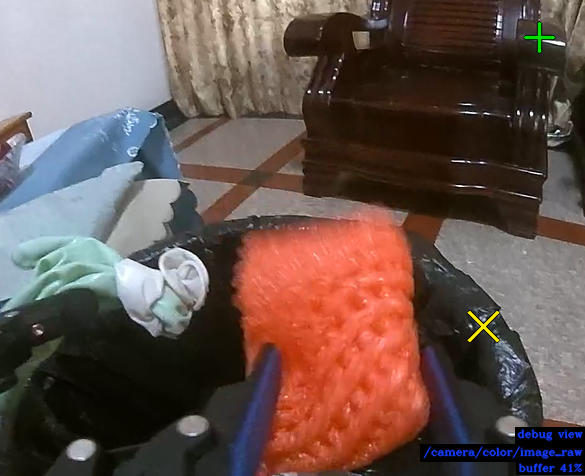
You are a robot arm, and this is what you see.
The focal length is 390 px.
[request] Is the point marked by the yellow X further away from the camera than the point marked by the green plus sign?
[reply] no
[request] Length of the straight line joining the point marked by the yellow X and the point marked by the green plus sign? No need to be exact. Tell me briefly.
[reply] Roughly 87 centimetres.
